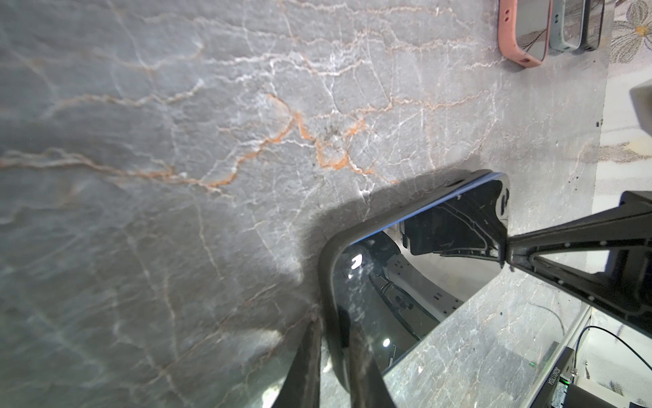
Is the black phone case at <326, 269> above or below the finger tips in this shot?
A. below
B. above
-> B
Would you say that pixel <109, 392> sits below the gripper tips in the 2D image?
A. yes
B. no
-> A
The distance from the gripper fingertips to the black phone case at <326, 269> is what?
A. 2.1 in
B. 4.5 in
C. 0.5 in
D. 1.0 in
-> D
